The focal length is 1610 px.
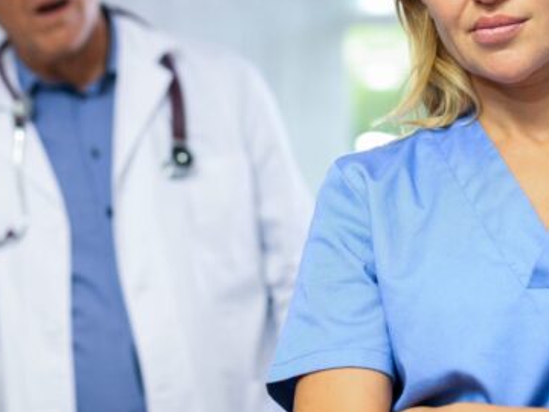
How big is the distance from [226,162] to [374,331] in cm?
95

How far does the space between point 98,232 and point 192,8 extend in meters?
2.84

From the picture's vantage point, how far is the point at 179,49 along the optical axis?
85.9 inches

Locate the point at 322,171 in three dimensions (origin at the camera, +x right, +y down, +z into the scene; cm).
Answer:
(20, -15, 679)

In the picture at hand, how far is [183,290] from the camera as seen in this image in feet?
6.65

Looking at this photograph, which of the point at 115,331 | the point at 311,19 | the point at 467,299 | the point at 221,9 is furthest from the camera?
the point at 311,19

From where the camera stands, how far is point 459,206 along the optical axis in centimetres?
120

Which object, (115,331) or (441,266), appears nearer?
(441,266)

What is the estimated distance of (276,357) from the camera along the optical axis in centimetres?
123

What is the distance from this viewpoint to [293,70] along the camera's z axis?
20.5 feet

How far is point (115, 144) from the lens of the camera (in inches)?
81.6

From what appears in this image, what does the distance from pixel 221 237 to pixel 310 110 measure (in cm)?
450

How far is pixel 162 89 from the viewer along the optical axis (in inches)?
83.2

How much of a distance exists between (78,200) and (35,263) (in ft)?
0.33

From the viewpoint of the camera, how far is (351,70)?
273 inches

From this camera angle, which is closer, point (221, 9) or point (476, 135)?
point (476, 135)

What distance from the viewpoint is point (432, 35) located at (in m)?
1.28

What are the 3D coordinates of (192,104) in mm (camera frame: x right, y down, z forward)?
(-109, -135, 2146)

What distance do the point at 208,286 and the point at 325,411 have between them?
887 mm

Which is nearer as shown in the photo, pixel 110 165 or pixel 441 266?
pixel 441 266

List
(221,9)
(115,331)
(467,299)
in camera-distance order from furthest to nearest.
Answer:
(221,9) → (115,331) → (467,299)

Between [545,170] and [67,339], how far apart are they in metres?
0.94

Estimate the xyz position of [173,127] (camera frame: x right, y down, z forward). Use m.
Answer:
(-0.13, -0.10, 2.10)
